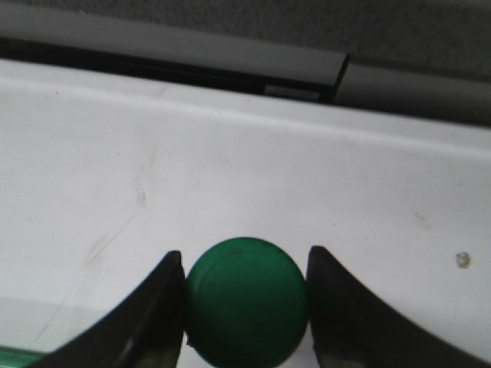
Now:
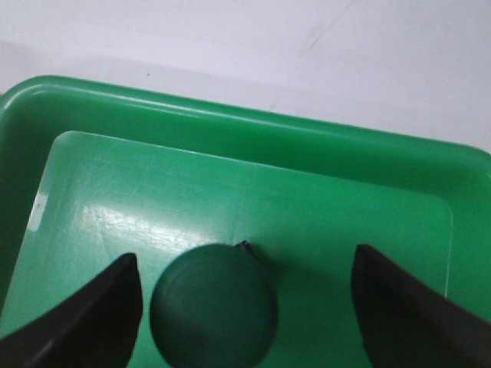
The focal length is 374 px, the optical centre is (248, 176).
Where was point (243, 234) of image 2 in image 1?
out of view
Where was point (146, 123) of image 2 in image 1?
out of view
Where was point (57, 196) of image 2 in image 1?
out of view
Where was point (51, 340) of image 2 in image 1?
on the gripper
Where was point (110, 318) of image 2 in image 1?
on the gripper
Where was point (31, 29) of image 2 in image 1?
out of view
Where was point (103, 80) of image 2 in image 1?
out of view
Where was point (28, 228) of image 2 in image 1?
out of view
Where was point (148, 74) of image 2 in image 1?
out of view
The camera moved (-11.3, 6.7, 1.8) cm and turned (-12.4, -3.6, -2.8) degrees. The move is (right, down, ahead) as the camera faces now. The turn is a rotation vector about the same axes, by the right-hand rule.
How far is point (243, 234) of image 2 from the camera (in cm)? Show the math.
Match in image 1: out of view, so can't triangulate
Estimated depth ≈ 18.2 cm
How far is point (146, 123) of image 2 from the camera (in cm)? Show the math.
Match in image 1: out of view, so can't triangulate
Estimated depth ≈ 17.4 cm
